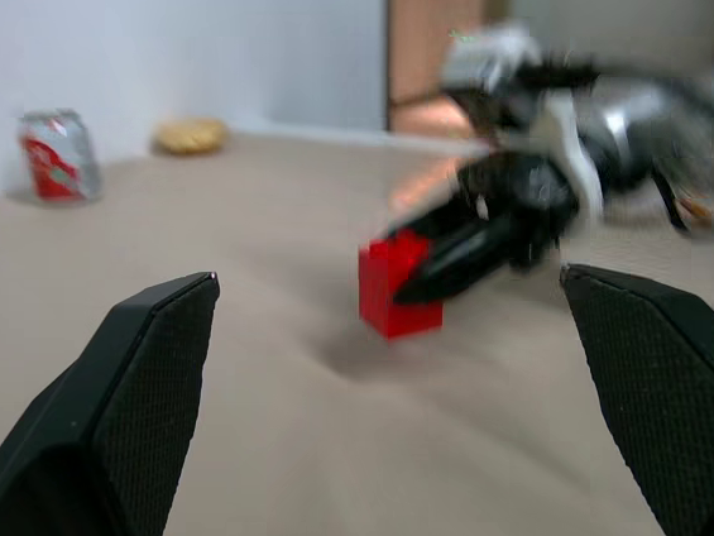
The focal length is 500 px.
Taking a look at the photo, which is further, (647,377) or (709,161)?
(709,161)

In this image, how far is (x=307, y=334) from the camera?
0.282m

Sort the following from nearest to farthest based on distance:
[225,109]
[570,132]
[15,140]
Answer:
1. [570,132]
2. [15,140]
3. [225,109]

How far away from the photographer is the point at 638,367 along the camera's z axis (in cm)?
7.8

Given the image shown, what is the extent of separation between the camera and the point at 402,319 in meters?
0.251

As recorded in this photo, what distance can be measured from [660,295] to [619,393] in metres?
0.018

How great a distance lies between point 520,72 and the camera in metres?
0.240

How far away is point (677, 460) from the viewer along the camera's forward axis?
0.226ft

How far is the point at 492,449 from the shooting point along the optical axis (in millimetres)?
206

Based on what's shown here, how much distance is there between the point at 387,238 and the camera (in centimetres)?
26.7

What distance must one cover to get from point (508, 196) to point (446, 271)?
5.0cm

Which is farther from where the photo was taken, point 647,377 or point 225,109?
point 225,109

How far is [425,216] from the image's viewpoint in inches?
11.13

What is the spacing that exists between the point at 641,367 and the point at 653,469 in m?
0.015

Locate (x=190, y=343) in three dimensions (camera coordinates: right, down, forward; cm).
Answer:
(-2.9, 1.3, 8.5)

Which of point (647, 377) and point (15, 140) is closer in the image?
point (647, 377)

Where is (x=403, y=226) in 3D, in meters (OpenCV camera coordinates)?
(0.026, -0.023, 0.278)

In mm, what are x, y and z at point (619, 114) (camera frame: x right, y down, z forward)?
(133, -78, 252)

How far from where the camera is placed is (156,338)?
0.071 m

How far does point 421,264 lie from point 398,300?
0.066 feet

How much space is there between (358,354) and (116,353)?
0.670ft

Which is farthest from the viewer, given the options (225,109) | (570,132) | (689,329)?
(225,109)

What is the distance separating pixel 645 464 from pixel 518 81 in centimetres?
20.6
